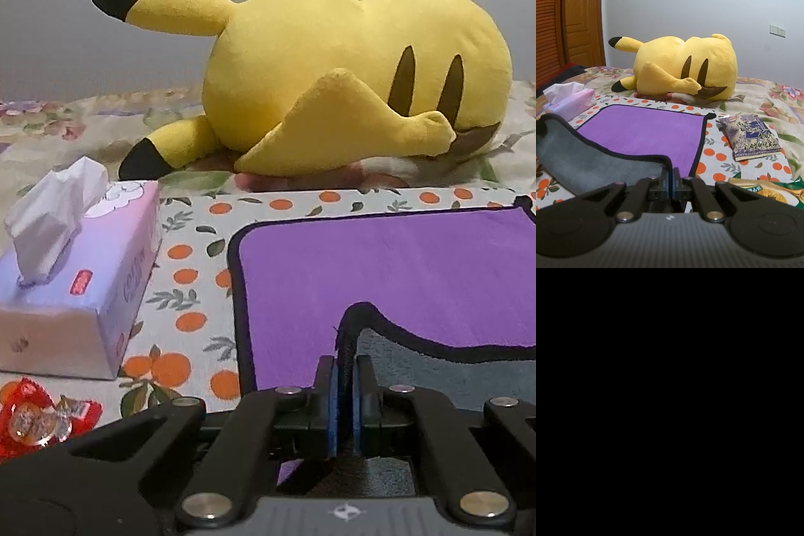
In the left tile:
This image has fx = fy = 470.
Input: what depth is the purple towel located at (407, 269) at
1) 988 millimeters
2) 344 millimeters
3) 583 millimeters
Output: 2
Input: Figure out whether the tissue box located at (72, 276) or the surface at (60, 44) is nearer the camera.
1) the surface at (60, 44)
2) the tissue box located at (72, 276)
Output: 2
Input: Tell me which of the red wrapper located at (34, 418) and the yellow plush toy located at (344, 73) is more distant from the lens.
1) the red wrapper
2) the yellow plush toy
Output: 2
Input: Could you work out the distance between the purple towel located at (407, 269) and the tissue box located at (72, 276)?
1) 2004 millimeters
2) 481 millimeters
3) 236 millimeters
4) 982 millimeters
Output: 3
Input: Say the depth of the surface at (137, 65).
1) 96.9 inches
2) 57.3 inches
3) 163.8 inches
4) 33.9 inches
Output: 2
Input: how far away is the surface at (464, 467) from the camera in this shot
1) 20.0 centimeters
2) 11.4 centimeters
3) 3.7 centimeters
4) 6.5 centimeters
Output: 4
